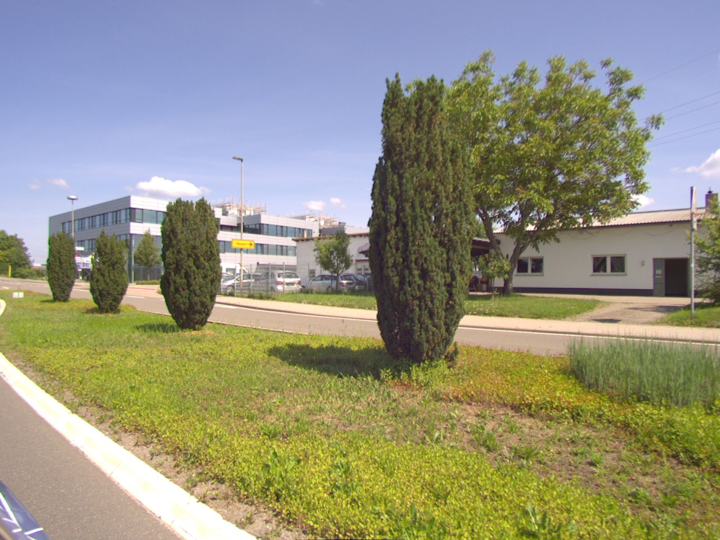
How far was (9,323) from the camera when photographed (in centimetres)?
1420

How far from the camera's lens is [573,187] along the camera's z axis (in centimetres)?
1831

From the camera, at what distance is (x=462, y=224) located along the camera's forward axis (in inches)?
226

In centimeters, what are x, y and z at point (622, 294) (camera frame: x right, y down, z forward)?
(1569, 144, 2713)

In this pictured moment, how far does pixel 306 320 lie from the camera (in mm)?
15684

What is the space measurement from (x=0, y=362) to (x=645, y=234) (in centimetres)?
2977

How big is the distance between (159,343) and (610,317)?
12.9 metres

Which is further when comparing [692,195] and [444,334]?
[692,195]

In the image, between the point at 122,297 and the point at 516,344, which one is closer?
the point at 516,344

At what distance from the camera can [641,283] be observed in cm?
2650

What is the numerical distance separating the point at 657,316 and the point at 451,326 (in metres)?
12.1

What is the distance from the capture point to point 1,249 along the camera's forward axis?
77.4m

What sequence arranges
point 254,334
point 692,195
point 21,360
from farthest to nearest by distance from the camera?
1. point 692,195
2. point 254,334
3. point 21,360

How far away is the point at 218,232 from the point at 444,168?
23.9ft

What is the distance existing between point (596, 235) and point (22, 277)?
74242mm

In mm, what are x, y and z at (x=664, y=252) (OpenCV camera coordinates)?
(17345, -950, 25819)

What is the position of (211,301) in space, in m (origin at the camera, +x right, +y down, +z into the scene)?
(-3.63, 0.74, 10.94)

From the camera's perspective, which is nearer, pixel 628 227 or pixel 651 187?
pixel 651 187

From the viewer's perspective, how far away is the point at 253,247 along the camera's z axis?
27.5 meters

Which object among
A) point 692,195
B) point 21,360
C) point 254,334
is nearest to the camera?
point 21,360

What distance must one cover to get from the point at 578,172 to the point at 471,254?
14.4 meters

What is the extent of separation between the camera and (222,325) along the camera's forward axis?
12958 mm

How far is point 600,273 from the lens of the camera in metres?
28.1
